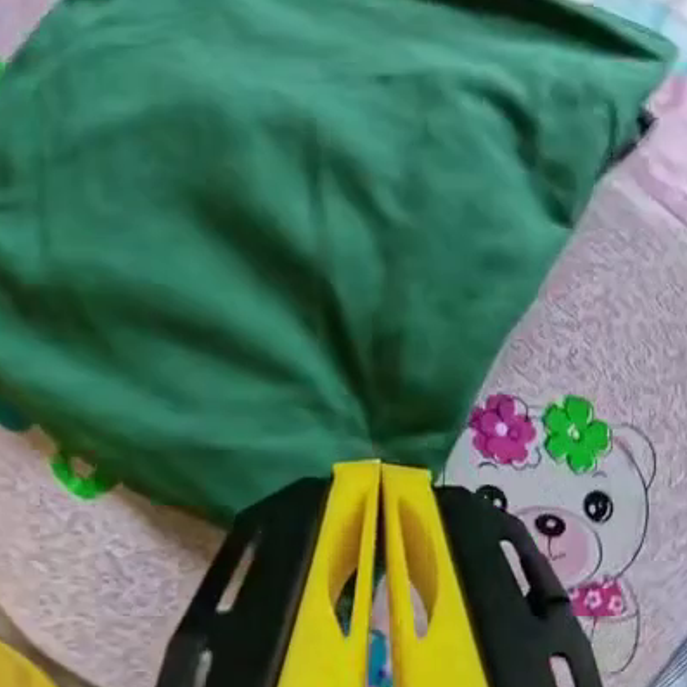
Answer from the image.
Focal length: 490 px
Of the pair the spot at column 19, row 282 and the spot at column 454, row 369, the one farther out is the spot at column 19, row 282.
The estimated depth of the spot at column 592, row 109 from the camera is 25.7cm.
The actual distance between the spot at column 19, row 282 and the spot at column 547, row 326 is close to 30.1cm.
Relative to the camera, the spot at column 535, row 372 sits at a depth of 24.5cm.
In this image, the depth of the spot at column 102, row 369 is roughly 24.1cm.
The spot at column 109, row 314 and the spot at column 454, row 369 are 17.9cm apart.
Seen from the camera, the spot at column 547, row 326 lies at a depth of 25.1cm.
